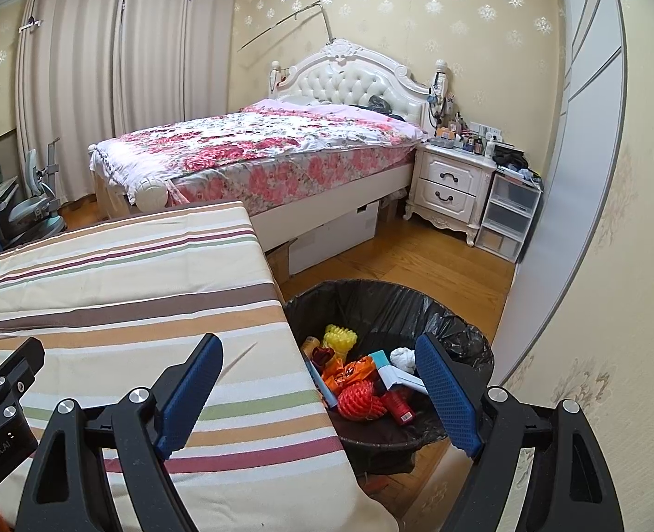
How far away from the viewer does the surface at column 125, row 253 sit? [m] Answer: Maybe 0.338 meters.
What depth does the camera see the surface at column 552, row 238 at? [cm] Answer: That's 64.9 centimeters.
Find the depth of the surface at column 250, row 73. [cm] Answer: Estimated at 282.0 centimeters.
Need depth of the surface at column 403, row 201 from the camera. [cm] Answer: About 193.7 centimeters from the camera.
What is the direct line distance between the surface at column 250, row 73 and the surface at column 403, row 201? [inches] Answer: ~100.6 inches
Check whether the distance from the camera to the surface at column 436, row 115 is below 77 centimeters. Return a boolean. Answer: False
